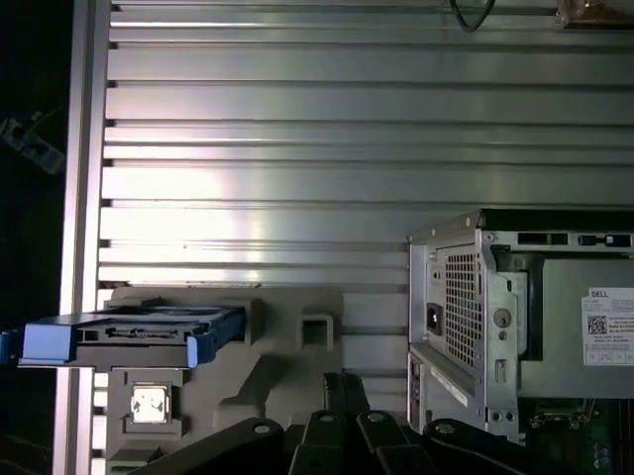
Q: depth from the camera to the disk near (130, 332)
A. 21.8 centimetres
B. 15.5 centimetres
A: A
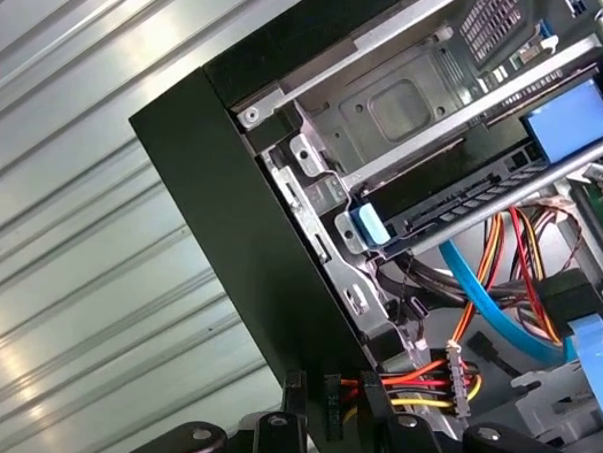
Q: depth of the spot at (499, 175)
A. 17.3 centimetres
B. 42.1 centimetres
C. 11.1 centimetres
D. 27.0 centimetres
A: A
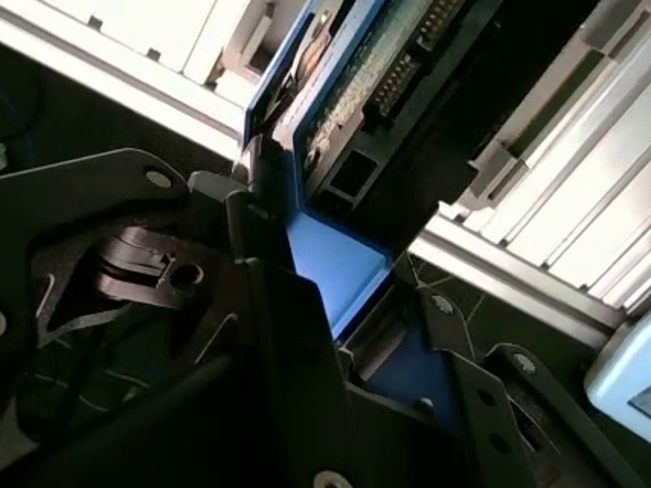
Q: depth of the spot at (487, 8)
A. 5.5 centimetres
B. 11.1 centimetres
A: B
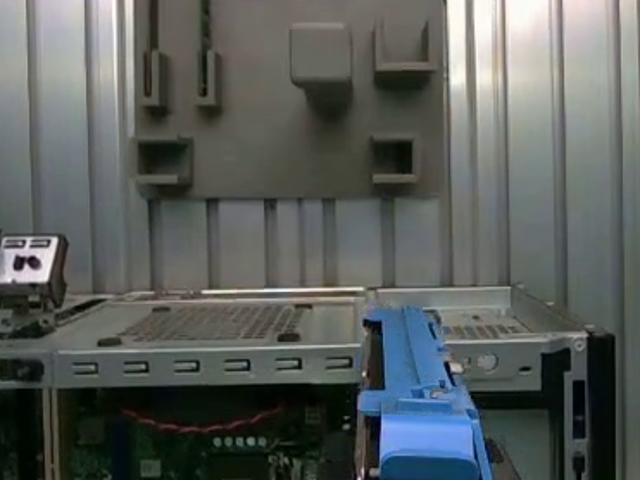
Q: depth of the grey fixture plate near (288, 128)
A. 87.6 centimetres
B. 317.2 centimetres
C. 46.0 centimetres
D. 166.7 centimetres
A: C
